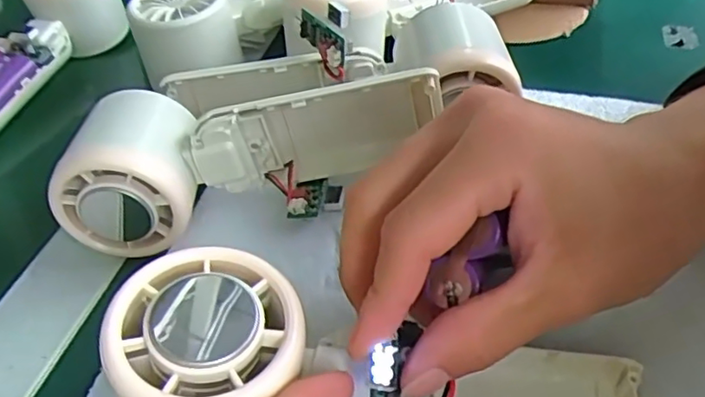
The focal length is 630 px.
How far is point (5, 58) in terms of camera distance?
37.5 centimetres

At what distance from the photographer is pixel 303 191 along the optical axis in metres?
0.274

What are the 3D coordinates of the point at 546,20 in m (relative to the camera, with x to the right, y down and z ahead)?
(0.127, -0.116, 0.407)

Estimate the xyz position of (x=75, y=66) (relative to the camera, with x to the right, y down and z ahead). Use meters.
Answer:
(-0.184, -0.088, 0.417)

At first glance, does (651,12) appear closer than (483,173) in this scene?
No

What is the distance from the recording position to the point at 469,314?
0.180 metres

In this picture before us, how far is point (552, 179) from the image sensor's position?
166 mm

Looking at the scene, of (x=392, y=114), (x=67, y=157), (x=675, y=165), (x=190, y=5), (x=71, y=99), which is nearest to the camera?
(x=675, y=165)

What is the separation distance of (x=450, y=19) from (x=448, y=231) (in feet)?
0.571

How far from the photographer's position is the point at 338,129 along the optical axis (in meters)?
0.277

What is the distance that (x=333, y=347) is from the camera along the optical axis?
0.198 meters

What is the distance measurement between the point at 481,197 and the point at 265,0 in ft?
0.783

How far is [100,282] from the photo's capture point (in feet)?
0.888

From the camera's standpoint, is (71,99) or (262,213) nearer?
(262,213)

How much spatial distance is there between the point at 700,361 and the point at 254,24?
27.8 cm

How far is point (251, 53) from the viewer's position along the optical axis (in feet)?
1.302

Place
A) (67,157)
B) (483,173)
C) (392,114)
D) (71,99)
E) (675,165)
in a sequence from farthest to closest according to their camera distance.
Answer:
(71,99)
(392,114)
(67,157)
(675,165)
(483,173)

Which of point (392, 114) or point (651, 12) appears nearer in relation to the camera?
point (392, 114)

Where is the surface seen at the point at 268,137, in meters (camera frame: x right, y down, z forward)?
(-0.037, -0.026, 0.270)

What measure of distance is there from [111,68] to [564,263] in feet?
1.176

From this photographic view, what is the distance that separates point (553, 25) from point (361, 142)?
7.83 inches

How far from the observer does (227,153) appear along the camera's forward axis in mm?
264

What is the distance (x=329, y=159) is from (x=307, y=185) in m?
0.016
